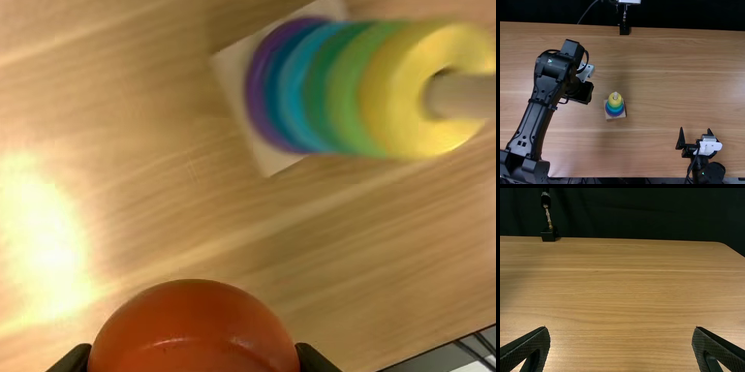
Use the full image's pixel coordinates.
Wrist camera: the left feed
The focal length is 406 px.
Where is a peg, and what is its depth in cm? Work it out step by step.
Position in the image: (476, 94)
Endpoints: (469, 119), (471, 75)
Size in the image = √((471 − 469)² + (119 − 75)²) = 44 px
True size ≈ 1.4 cm
Distance from the camera = focal length × true size / size in the image = 406 × 1.4 / 44 = 12.9 cm
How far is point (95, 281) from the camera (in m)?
0.294
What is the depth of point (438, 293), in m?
0.358
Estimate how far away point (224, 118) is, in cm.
26.8
